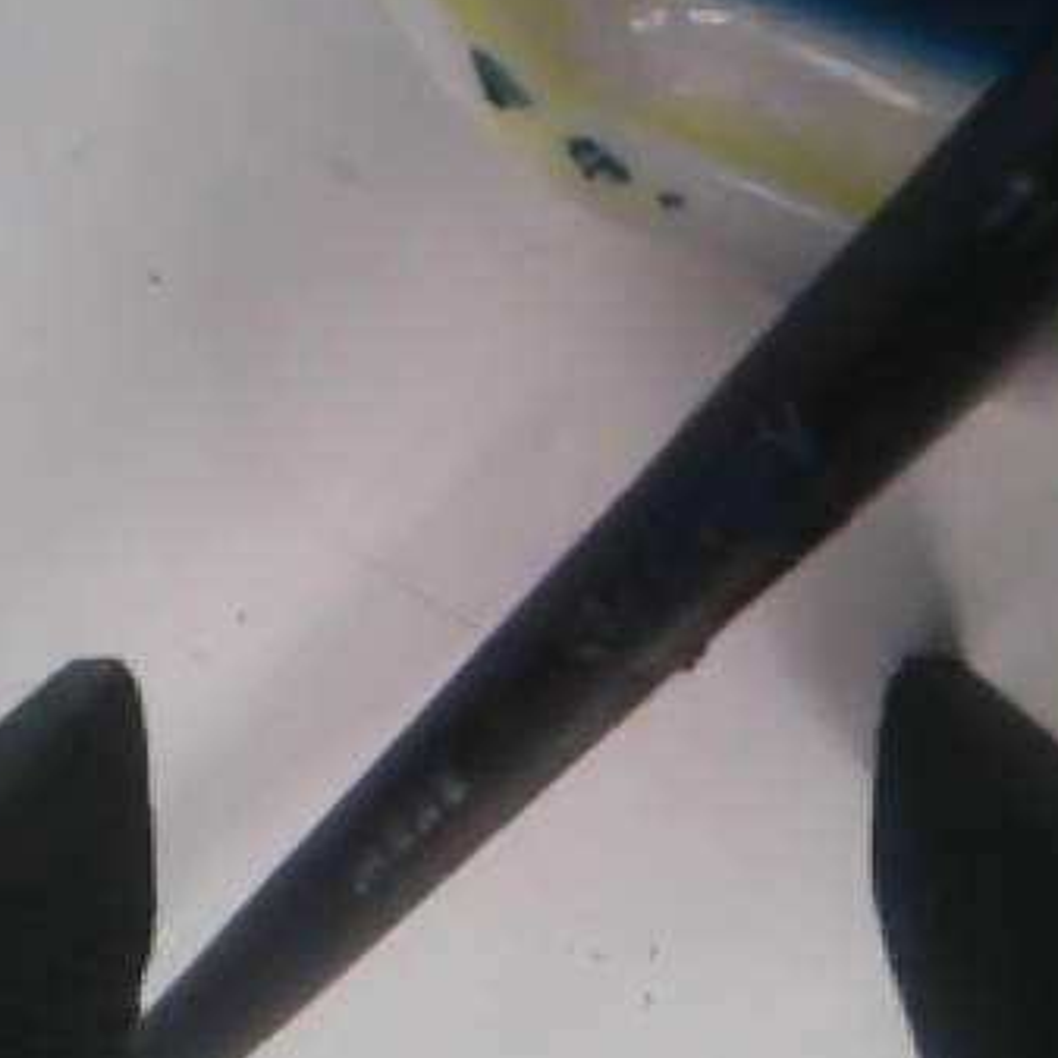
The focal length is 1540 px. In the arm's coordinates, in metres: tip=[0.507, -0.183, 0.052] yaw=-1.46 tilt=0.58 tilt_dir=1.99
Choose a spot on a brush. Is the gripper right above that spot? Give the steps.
Brush: pixel (877, 346)
Where the gripper would land: (516, 768)
Gap right in the image ≈ 0.023 m
Gap up in the image ≈ 0.043 m
Image right, in the arm's axes = (cos(yaw), sin(yaw)) = (cos(-1.46), sin(-1.46)) = (0.111, -0.994)
Image up, in the arm's axes = (-sin(yaw), cos(yaw)) = (0.994, 0.111)
Move = gap right × image right + gap up × image up = 0.023 × (0.111, -0.994) + 0.043 × (0.994, 0.111) = (0.045, -0.018) m
Goal = tip + move = (0.507, -0.183) + (0.045, -0.018) = (0.552, -0.201) m
Distance to move = √(0.045² + (-0.018)²) = 0.048 m
Lined up (within 0.02 m)? 0.048 ≥ 0.02, so no
